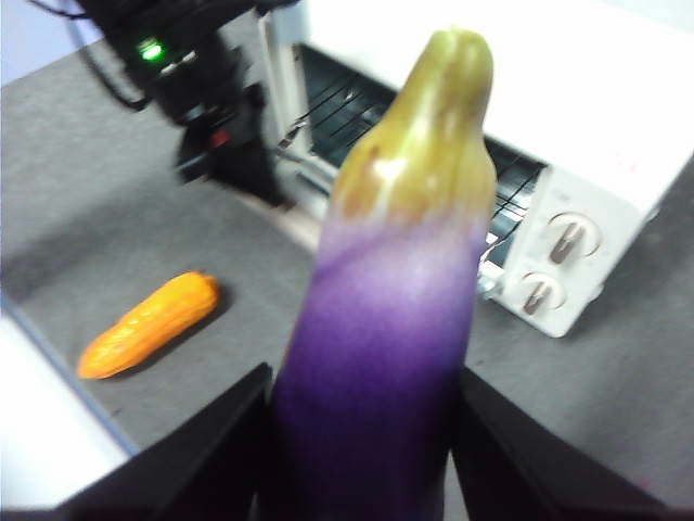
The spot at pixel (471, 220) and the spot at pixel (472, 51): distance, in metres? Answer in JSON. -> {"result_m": 0.034}
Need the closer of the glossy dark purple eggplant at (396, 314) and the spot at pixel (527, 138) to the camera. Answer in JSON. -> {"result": "glossy dark purple eggplant at (396, 314)"}
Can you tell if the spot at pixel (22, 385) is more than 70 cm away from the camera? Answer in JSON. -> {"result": false}
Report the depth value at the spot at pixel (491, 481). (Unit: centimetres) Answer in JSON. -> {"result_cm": 8.4}
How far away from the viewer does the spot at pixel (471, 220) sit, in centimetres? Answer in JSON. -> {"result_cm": 9.6}
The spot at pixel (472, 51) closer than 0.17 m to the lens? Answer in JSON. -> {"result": true}
